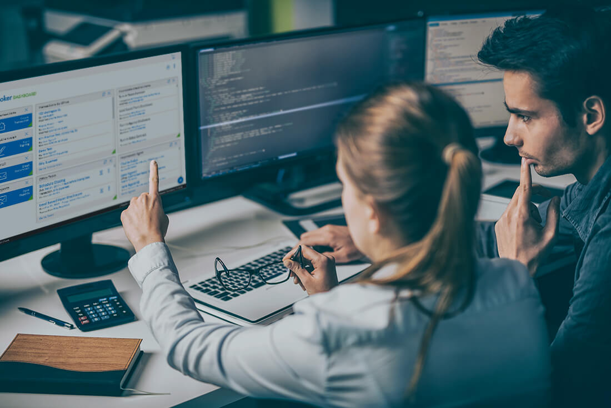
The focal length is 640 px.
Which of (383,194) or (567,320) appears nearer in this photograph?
(383,194)

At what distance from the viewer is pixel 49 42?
8.93ft

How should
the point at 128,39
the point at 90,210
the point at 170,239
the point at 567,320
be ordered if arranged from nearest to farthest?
1. the point at 567,320
2. the point at 90,210
3. the point at 170,239
4. the point at 128,39

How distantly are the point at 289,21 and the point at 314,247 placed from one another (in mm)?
2015

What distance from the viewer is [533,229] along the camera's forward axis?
4.21ft

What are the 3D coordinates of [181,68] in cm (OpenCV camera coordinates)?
(-27, -30, 139)

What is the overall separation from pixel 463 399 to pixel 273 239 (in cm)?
82

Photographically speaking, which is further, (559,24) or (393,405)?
(559,24)

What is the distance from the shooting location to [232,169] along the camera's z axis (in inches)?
62.8

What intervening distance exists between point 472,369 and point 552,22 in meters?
0.81

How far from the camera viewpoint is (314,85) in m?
1.68

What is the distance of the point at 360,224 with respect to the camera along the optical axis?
85 cm

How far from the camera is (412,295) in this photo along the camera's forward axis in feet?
2.52

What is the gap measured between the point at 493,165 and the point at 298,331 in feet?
4.73

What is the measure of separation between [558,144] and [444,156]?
648 mm

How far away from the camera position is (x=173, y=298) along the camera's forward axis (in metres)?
0.99

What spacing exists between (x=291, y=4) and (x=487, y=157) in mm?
1490

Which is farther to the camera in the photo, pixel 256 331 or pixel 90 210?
pixel 90 210

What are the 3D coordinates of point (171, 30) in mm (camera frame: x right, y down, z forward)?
(-544, -702, 2578)

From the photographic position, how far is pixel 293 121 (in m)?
1.67

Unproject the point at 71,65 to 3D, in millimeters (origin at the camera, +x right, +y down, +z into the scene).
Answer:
(-441, -260, 1199)

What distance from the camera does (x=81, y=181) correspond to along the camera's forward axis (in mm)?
1291

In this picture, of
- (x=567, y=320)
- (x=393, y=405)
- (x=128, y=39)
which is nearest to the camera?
(x=393, y=405)
